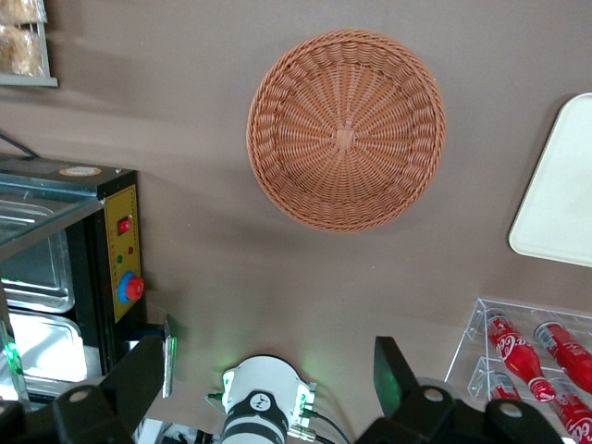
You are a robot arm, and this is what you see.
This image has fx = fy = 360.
the black-and-yellow machine distance to camera = 60.3 centimetres
the tray near (x=560, y=185) depth value = 57.9 centimetres
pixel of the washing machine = No washing machine visible
